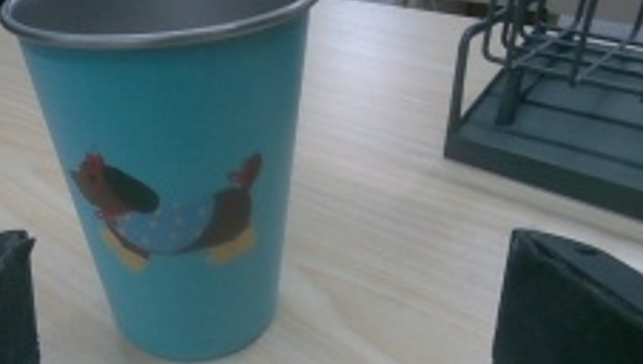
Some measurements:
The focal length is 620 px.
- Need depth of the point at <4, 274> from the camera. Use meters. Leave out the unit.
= 0.072
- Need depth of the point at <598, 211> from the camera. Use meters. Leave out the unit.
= 0.287
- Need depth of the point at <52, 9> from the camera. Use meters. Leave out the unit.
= 0.182
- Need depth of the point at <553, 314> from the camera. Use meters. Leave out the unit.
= 0.083
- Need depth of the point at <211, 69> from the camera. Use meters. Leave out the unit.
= 0.143
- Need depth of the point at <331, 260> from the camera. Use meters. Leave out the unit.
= 0.252
